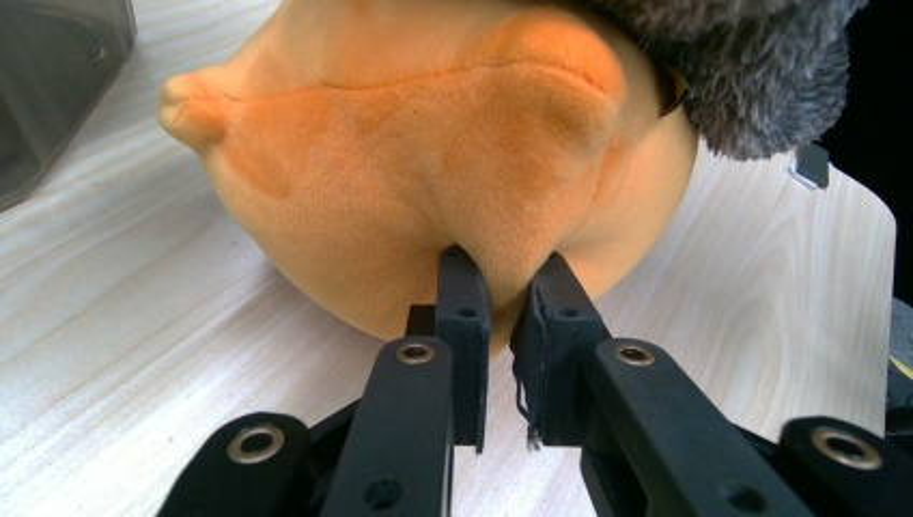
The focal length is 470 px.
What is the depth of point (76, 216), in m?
0.160
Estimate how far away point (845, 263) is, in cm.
26.1
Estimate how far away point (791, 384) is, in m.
0.201
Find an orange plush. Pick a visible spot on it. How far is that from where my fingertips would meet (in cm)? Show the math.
Where the fingertips would meet: pixel (496, 289), depth ~ 11.4 cm
Orange plush: pixel (408, 128), depth ~ 10.4 cm
Forward = object depth - fingertip depth = 10.4 - 11.4 = -1.0 cm
Right of the fingertips ~ -2.0 cm
Down from the fingertips ~ -3.7 cm
Distance = sqrt(forward**2 + right**2 + down**2) = sqrt((-1.0)**2 + (-2.0)**2 + (-3.7)**2) = 4.3 cm
